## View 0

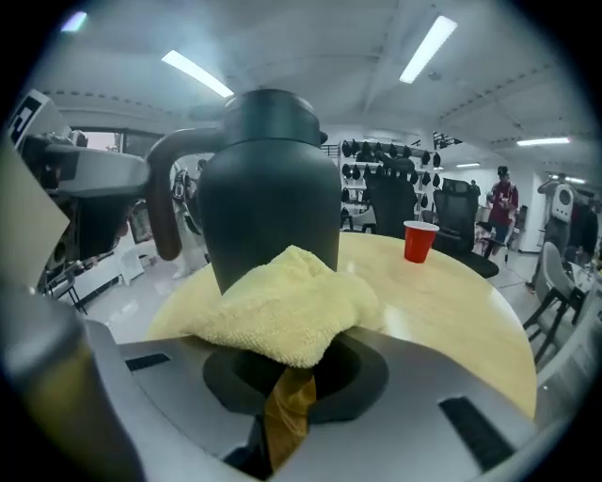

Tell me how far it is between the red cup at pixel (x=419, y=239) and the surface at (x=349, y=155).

2.57 m

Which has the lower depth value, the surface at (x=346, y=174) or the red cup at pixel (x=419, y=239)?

the red cup at pixel (x=419, y=239)

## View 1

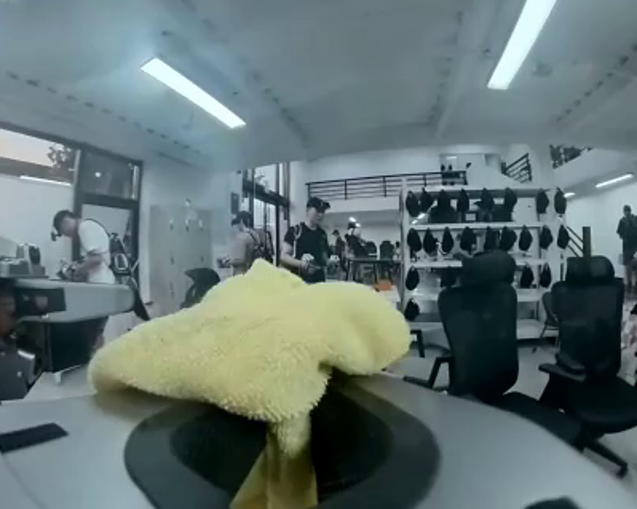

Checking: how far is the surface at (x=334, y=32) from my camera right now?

1.49 m

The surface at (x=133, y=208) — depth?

2.90 m

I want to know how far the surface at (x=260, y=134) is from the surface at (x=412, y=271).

2.77 m

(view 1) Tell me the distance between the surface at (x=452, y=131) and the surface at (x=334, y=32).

2.36 m

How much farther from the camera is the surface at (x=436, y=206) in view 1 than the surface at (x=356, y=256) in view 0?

2.33 m

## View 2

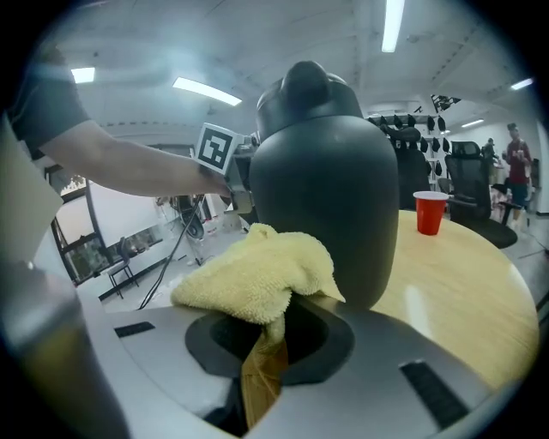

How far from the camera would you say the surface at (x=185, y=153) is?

2.79 m

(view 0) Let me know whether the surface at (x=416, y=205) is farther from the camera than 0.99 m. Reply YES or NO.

YES

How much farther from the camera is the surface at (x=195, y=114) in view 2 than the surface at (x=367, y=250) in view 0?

1.76 m

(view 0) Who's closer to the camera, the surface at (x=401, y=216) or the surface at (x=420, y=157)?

the surface at (x=401, y=216)

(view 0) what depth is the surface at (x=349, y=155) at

2.19 m

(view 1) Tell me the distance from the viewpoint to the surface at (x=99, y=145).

2.23 m

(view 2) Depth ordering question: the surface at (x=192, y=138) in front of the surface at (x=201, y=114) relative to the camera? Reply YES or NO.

NO

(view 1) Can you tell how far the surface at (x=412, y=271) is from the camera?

2.64 m

